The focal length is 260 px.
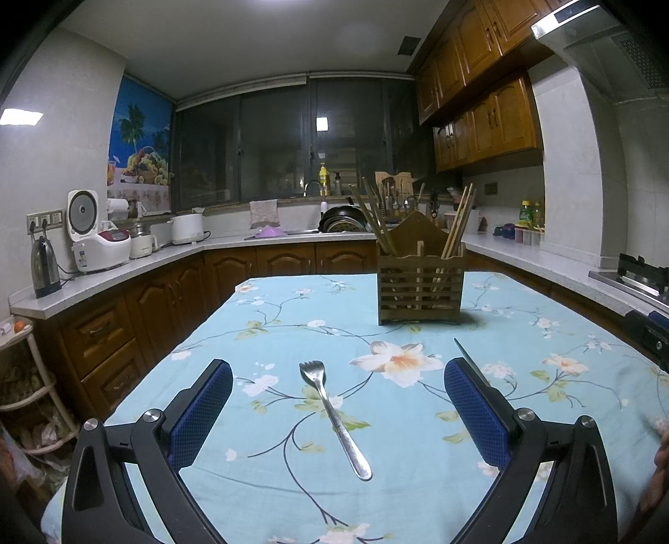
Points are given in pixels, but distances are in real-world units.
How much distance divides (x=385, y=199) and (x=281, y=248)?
1.04m

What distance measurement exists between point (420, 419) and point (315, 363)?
0.476ft

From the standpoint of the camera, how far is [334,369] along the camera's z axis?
0.29 m

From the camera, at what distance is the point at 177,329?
112.1cm

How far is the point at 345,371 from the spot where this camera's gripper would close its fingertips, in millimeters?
170

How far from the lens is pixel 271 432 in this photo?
19.7 centimetres

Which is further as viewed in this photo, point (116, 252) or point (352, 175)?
point (352, 175)

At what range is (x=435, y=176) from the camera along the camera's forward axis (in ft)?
6.79

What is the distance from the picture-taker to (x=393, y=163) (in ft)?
6.72

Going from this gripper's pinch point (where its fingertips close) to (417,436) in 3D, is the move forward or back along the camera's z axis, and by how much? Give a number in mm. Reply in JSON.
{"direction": "forward", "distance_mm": 54}

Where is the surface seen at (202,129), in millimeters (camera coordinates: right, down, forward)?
(-1138, -1372, 1761)

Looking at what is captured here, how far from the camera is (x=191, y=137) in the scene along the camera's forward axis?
1758 mm

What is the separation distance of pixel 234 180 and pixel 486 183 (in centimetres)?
199.2

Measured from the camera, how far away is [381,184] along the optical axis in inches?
75.13

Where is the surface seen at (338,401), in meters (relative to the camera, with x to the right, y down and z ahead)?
(0.005, 0.111, 0.237)

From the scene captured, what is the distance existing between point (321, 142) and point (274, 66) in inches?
32.14

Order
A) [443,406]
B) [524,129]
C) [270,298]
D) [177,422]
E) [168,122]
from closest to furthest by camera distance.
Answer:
[177,422] → [443,406] → [270,298] → [524,129] → [168,122]

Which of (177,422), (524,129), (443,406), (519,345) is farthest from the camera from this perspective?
(524,129)

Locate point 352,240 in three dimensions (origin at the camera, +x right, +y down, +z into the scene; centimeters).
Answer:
(9.3, -23.7, 131.0)

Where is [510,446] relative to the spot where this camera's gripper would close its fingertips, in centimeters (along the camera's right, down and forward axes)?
(5.5, 1.4, -7.5)

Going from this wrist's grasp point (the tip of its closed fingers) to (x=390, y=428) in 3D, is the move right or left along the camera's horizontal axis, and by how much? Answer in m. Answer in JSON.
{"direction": "right", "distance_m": 0.048}

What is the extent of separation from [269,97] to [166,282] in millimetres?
1795

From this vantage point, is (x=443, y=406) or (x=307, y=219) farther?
(x=307, y=219)

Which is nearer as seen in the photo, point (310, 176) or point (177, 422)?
point (177, 422)

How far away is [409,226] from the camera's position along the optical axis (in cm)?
37.7

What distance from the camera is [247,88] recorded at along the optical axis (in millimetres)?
1698

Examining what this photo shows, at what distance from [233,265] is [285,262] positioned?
30.6cm
